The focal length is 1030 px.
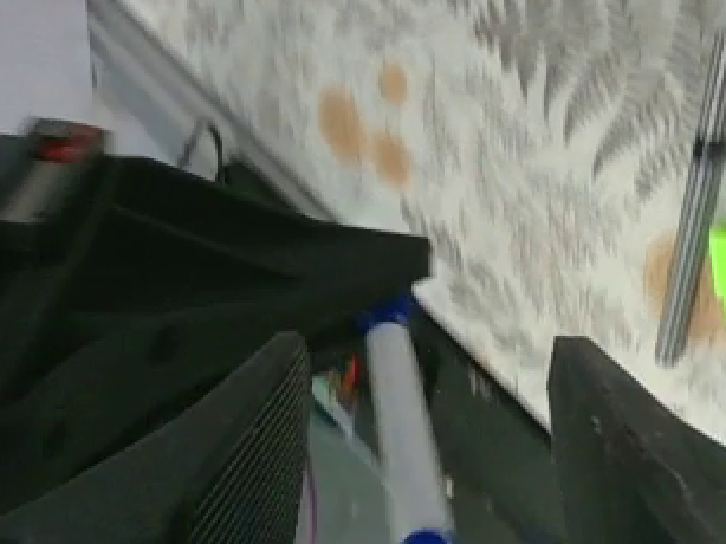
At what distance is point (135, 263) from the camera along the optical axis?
0.236 meters

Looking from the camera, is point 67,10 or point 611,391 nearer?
point 611,391

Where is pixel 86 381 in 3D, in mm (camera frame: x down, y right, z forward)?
(19, -48, 186)

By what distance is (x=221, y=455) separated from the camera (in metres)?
0.094

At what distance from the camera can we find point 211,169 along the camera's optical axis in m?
0.646

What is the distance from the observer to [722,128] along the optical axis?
32.5 cm

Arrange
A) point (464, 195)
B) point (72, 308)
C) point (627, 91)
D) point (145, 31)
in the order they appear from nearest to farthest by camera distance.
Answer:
point (72, 308), point (627, 91), point (464, 195), point (145, 31)

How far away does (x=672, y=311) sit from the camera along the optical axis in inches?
14.30

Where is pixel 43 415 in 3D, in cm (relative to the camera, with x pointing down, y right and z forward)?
(2.4, -5.3, 17.7)

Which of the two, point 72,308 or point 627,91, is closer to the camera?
point 72,308

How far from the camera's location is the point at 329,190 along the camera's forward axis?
21.60 inches

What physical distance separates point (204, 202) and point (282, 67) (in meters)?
0.307

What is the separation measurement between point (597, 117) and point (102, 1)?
1.470ft

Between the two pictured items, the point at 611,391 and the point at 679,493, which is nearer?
the point at 679,493

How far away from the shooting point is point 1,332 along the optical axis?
0.189m

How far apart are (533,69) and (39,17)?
1.490 feet

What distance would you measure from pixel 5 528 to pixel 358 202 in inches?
17.91

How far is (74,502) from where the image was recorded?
0.280 ft

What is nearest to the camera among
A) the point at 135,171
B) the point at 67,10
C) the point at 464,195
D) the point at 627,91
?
the point at 135,171

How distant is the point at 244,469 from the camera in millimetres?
96

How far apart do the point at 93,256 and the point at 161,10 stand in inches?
18.05

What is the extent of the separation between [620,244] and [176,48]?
36.0cm

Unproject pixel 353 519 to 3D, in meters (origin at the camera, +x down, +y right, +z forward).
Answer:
(0.154, -0.005, 0.651)
